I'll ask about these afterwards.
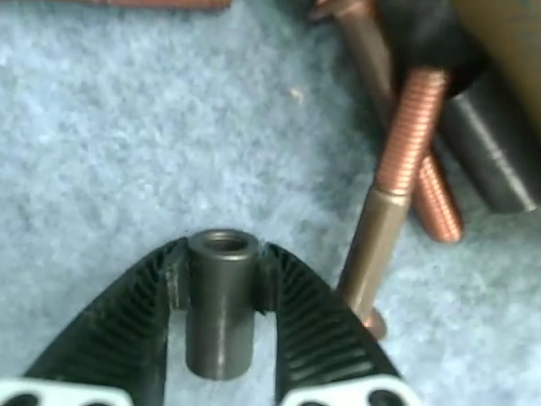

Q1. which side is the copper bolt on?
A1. right

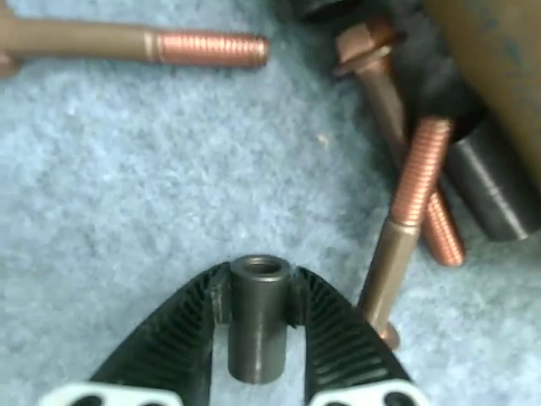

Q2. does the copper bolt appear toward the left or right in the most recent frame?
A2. right

